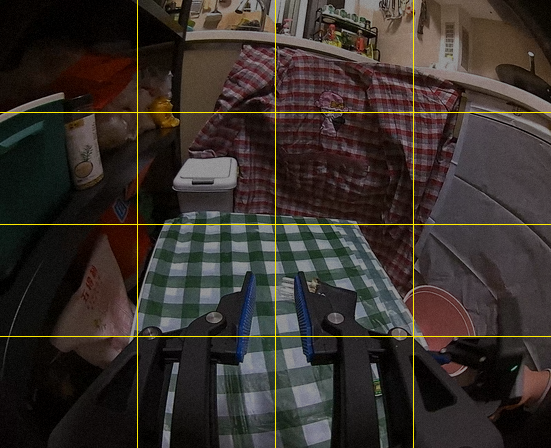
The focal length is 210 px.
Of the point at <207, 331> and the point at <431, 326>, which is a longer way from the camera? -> the point at <431, 326>
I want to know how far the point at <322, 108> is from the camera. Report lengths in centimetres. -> 62 cm
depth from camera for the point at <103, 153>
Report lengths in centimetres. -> 36 cm
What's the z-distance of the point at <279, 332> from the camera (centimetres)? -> 28 cm
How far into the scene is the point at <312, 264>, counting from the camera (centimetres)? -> 40 cm
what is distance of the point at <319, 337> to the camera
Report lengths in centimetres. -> 7 cm
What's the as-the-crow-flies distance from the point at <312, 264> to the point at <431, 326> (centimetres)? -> 42 cm
